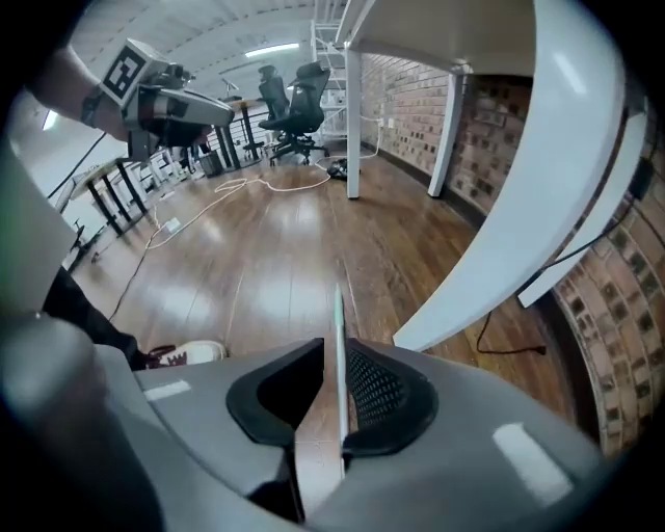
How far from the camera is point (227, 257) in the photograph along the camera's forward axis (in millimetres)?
525

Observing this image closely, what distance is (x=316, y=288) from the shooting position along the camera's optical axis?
0.427m

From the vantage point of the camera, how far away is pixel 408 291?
1.334 ft

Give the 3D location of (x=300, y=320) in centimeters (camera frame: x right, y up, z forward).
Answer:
(-8.1, -14.5, 36.5)

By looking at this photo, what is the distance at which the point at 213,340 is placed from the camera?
12.64 inches

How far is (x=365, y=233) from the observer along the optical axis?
58.5 cm

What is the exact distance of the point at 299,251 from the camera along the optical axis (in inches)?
20.84

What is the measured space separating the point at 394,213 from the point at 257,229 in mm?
617

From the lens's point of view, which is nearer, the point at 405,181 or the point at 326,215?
the point at 326,215

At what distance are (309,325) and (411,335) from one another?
228 mm

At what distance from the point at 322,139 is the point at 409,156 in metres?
1.750

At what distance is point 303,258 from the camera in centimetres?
50.7

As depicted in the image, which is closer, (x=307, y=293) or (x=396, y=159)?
(x=307, y=293)

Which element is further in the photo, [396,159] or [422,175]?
[396,159]

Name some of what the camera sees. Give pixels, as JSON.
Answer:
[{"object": "handle", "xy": [338, 307]}]

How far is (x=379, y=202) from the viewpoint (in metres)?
0.757

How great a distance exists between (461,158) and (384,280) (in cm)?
76.2

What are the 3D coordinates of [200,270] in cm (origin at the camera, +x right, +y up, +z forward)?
(-50.1, -3.5, 48.2)
